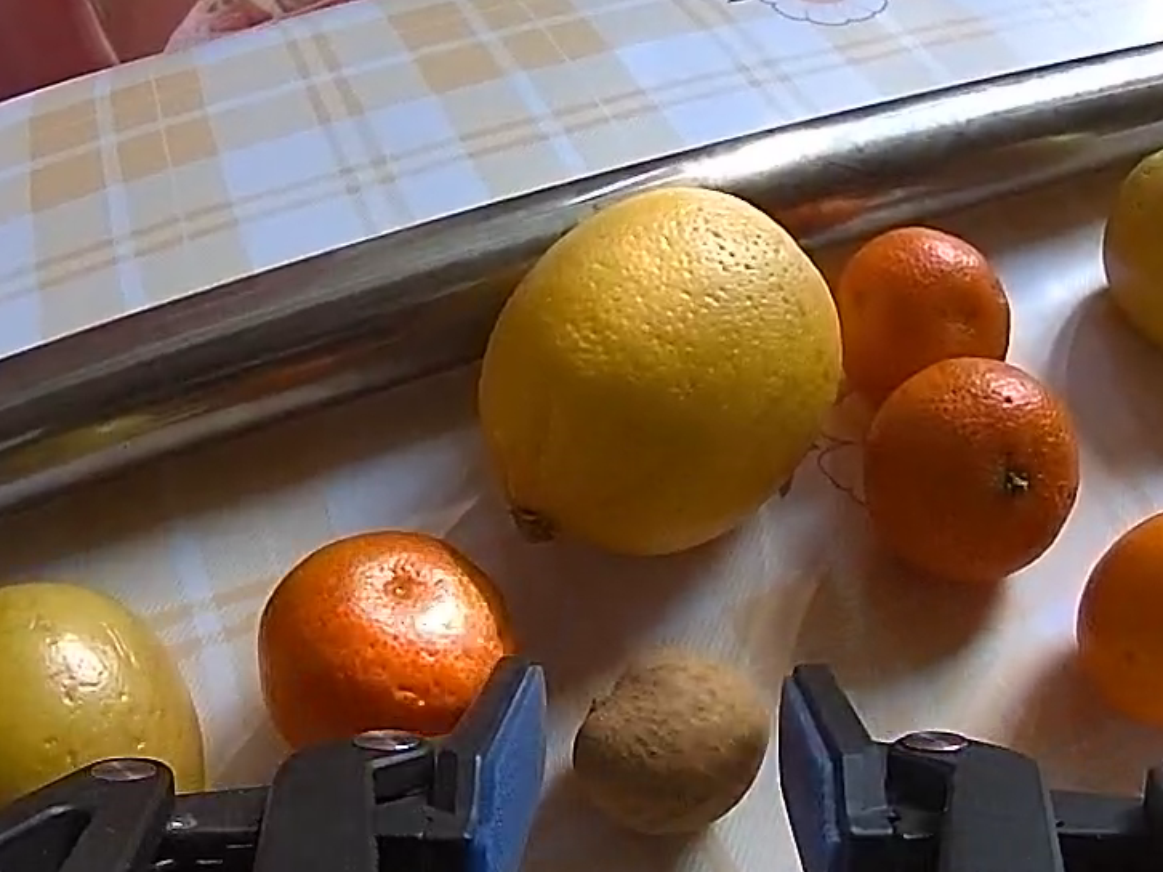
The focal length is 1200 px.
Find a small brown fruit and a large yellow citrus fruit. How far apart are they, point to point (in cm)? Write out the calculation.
Small brown fruit: pixel (672, 741), depth ≈ 16.7 cm
Large yellow citrus fruit: pixel (662, 366), depth ≈ 17.8 cm
Difference across the image ≈ 5.4 cm
Depth difference = 17.8 - 16.7 = 1.1 cm
Total distance = √(difference across the image² + depth difference²) = √(5.4² + 1.1²) = 5.5 cm
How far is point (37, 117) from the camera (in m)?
0.292
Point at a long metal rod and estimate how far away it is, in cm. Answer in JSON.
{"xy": [396, 308], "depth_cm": 21.2}
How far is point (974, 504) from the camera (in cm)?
19.1
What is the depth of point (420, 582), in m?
0.169
